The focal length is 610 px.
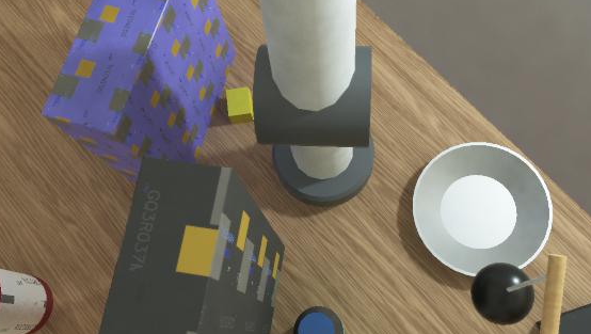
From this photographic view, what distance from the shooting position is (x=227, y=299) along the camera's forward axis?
40.3 centimetres

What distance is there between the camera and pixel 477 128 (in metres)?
0.675

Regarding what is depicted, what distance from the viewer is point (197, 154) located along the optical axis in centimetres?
69.2

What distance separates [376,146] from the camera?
0.680 meters

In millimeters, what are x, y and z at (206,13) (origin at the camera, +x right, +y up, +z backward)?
(-88, 152, -602)

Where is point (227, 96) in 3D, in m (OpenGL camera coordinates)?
(-0.076, 0.079, -0.684)

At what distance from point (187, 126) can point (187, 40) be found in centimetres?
10.0

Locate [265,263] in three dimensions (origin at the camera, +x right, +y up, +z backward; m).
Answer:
(-0.027, -0.084, -0.536)

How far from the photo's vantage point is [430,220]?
0.639 m

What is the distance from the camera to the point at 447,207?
64.9 cm

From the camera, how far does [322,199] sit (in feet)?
2.081

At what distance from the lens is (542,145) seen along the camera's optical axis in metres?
1.202

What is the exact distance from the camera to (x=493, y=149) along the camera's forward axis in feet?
2.119
